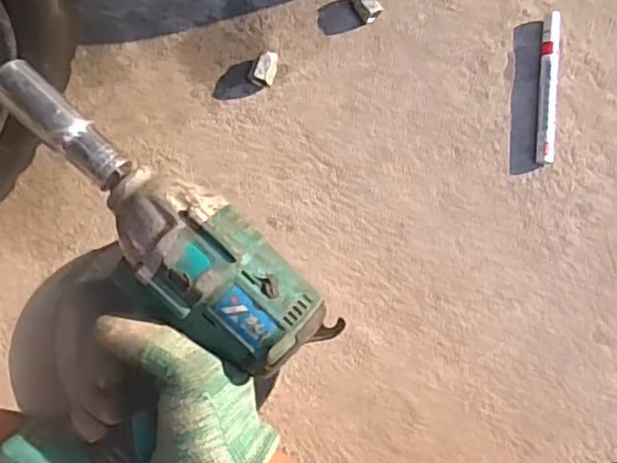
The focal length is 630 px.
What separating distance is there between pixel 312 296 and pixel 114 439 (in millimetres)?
137

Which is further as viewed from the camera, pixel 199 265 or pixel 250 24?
pixel 250 24

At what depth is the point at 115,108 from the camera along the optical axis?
55.2 cm

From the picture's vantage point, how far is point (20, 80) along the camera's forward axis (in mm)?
338

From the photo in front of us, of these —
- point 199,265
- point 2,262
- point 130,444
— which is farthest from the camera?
point 2,262

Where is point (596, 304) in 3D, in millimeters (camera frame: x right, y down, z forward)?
(272, 70, 578)

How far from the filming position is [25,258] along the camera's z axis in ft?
1.755

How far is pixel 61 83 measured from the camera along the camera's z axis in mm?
443

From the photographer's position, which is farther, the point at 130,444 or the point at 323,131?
the point at 323,131

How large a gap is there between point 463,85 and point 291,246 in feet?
0.718

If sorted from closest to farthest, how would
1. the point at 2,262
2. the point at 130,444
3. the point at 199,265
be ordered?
the point at 199,265 → the point at 130,444 → the point at 2,262

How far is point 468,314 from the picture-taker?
22.28 inches

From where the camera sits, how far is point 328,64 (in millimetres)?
574

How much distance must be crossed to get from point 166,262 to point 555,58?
1.418ft

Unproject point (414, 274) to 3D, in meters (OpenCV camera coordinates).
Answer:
(0.096, 0.039, 0.564)

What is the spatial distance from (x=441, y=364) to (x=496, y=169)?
18.8cm

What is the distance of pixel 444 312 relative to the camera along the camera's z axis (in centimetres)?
56.5

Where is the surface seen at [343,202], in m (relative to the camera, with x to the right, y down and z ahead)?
(0.031, -0.026, 0.564)

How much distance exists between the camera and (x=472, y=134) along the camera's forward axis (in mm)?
581

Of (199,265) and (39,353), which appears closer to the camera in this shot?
(199,265)

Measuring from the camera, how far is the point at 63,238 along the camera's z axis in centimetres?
53.7

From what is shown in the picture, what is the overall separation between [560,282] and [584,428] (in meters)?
0.137

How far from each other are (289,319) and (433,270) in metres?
0.277
